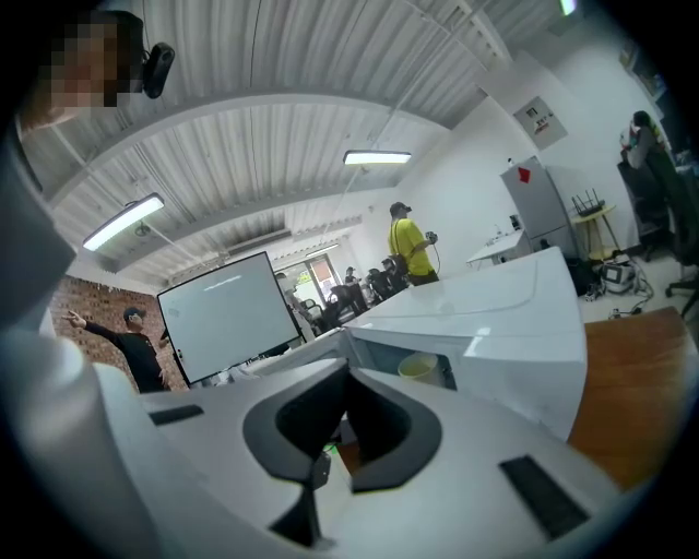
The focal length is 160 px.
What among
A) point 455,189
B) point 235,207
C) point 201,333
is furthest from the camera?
point 455,189

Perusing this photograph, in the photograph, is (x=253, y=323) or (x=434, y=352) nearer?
(x=434, y=352)

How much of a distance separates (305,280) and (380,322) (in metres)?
3.85

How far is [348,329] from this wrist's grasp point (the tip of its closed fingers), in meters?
0.31

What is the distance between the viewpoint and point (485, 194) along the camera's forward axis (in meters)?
2.03

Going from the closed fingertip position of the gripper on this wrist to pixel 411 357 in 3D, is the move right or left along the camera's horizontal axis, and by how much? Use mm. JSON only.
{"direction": "right", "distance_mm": 136}

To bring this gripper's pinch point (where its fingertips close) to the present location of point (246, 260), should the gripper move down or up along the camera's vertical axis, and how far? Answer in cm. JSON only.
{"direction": "up", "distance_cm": 21.3}

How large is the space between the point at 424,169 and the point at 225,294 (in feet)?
12.19

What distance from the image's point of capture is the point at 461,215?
8.192ft

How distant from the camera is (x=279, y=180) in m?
2.13

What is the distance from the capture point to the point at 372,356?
423mm

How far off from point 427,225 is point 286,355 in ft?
11.58

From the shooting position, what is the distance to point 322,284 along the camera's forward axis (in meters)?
4.01

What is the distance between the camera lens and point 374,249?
4.68 meters

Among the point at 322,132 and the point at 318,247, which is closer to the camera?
the point at 322,132

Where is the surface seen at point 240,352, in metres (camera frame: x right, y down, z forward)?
(-0.957, 0.650, 1.218)

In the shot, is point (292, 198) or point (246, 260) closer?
point (246, 260)

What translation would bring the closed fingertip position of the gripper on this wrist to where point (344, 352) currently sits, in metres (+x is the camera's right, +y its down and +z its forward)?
(-0.008, 0.137, 0.294)

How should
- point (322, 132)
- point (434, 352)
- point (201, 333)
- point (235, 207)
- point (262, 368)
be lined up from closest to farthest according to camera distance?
point (434, 352)
point (262, 368)
point (201, 333)
point (322, 132)
point (235, 207)

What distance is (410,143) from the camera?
7.654 feet

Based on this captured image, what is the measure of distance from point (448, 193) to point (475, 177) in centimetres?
57.1

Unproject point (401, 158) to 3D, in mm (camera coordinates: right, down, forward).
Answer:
(777, -1818, 2145)

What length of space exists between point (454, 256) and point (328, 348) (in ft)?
10.70

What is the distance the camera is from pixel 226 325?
1212 mm

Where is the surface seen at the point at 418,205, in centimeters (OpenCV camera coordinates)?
(143.3, -151.1, 315.6)

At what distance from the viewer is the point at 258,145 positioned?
4.616ft

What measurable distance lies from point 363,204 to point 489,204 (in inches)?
113.17
